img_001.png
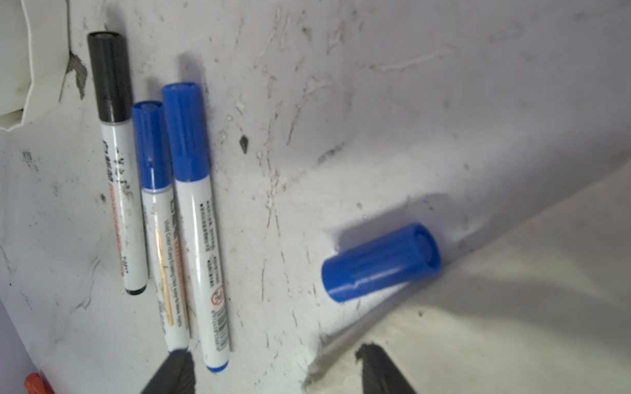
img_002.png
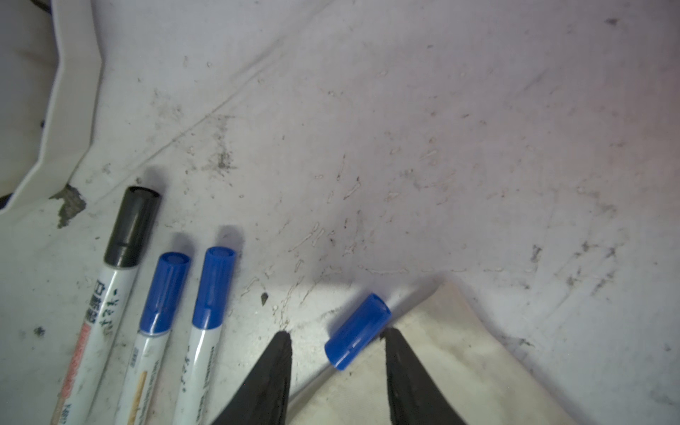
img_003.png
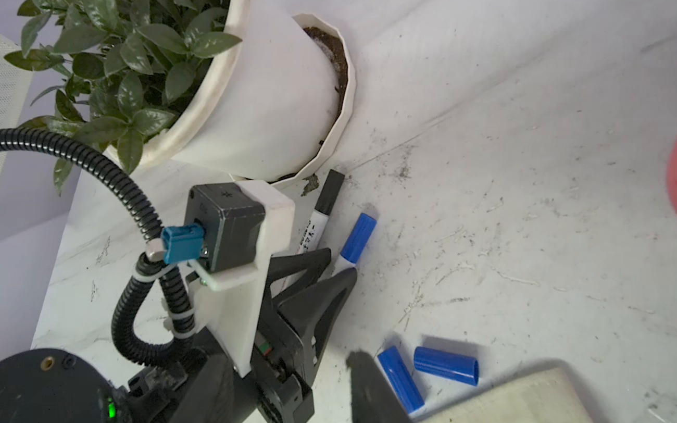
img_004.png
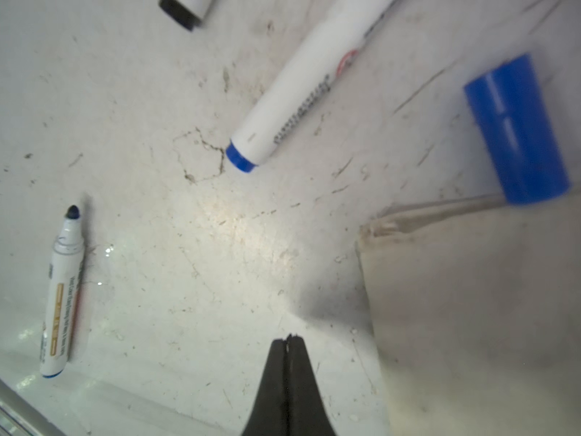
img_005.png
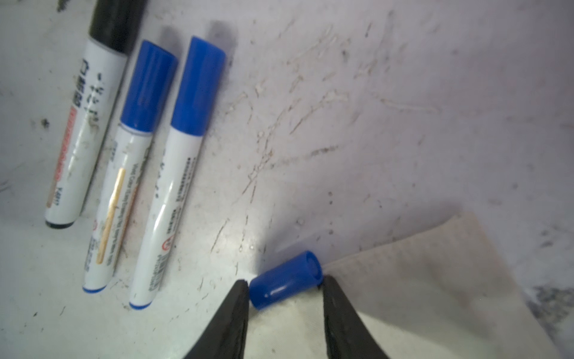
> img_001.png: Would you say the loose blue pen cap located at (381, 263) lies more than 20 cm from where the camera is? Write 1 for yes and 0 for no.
0
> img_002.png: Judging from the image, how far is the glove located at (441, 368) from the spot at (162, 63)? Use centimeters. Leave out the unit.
19
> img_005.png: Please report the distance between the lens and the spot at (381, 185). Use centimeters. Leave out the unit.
8
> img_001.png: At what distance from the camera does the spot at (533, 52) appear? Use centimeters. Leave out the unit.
8
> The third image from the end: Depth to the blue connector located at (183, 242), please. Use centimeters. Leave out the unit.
14
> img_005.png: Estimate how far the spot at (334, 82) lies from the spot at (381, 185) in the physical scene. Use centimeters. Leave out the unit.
4
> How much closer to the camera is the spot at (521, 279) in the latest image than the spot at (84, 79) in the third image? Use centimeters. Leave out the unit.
12
